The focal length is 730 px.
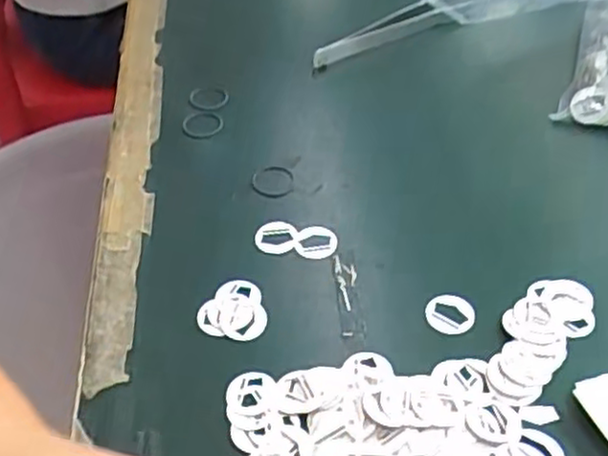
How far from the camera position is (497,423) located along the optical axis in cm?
24.9

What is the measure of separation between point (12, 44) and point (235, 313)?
0.832m

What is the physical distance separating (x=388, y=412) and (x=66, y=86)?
85.4cm

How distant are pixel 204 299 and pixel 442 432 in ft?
0.348

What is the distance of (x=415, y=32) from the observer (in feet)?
1.409

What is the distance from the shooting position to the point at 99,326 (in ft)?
0.924

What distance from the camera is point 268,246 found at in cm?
31.1

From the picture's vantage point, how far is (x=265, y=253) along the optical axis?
310 millimetres

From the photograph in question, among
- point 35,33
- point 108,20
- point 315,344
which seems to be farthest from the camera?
point 35,33

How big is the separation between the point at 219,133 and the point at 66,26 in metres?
0.624

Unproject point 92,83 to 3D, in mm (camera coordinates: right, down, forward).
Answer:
(-287, -195, 976)

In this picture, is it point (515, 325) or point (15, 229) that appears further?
point (15, 229)

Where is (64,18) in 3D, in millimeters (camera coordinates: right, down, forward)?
(-295, -258, 889)

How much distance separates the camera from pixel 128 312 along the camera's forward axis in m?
0.287

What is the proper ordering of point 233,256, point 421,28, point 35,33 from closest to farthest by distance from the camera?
1. point 233,256
2. point 421,28
3. point 35,33

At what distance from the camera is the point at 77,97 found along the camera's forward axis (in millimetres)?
973

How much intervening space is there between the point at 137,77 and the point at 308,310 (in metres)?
0.192

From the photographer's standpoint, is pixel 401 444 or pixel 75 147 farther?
pixel 75 147

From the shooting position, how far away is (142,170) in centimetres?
34.3

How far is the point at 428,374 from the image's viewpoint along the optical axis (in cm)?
26.0

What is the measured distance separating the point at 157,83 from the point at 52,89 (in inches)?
25.12

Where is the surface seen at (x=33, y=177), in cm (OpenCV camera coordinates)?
(-34.7, -6.4, 92.0)

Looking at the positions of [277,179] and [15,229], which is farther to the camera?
[15,229]
